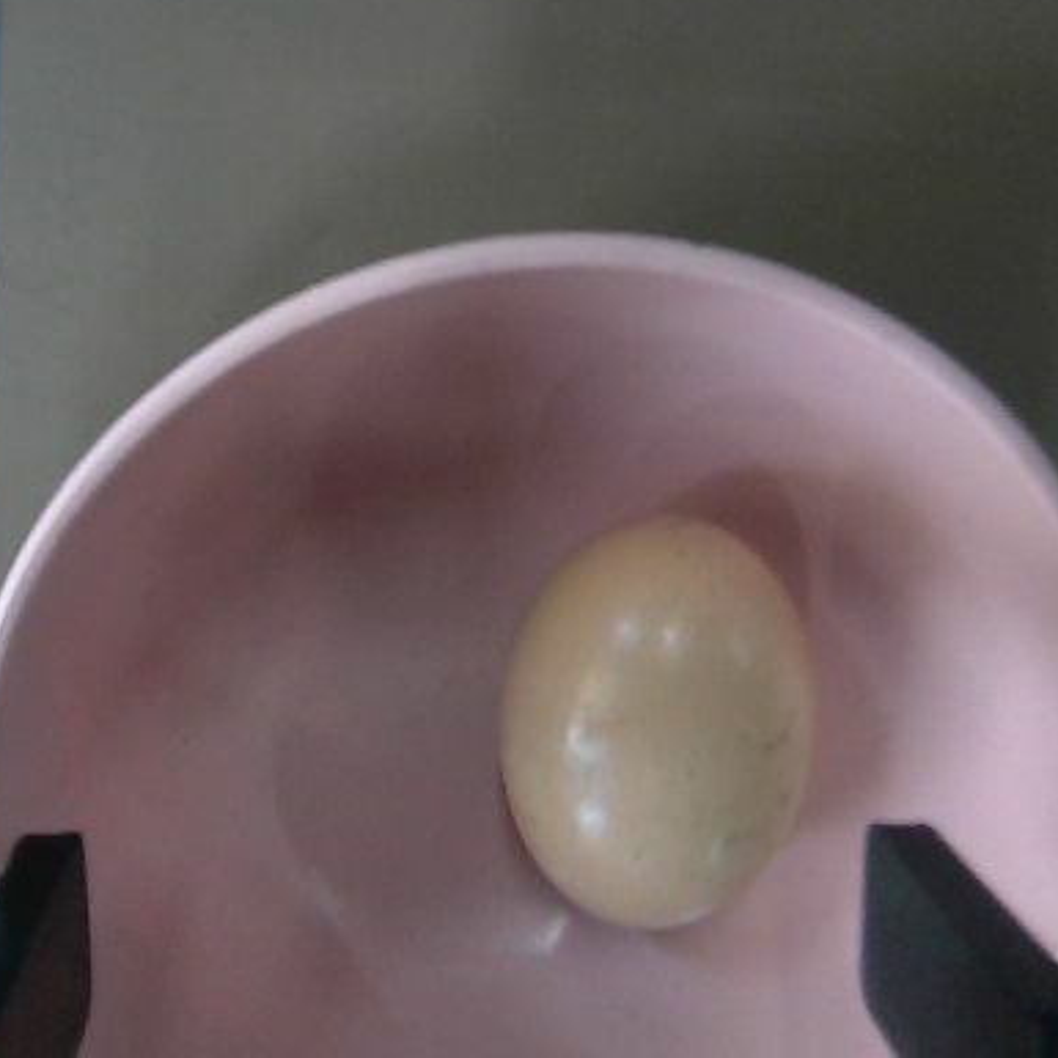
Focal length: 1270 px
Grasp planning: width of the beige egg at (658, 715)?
4.2cm.
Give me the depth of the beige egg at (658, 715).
16.8cm.
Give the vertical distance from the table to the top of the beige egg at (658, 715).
3.6cm.
